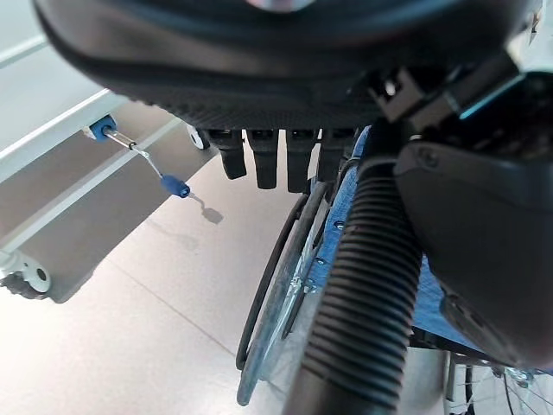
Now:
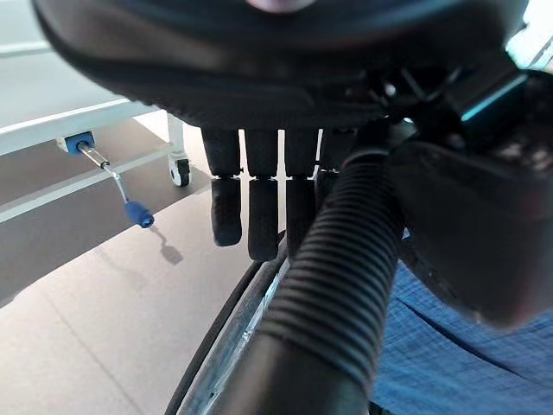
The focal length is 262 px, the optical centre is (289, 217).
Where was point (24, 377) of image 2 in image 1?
[121, 332]
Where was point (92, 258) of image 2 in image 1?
[145, 230]
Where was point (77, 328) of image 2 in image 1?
[151, 288]
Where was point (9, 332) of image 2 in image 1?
[98, 300]
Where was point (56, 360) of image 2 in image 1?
[143, 315]
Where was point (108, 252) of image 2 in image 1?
[158, 222]
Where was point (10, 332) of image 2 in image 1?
[100, 300]
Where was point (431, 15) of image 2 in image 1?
on the gripper
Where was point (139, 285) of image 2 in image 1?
[192, 246]
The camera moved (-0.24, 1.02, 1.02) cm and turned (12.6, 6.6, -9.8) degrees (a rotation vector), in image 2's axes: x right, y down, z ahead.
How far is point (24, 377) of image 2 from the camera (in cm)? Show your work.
Same point in image 1: (121, 332)
Lens distortion: too large to triangulate
Estimated depth ≈ 50.1 cm
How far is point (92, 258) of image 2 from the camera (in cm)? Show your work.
Same point in image 1: (145, 230)
Lens distortion: small
Corrected for the turn = (145, 230) rotated by (-12.6, -6.6, 9.8) degrees = (93, 262)
Parallax in y = 262 - 258 = 4 px, too small to triangulate
Estimated depth ≈ 68.7 cm
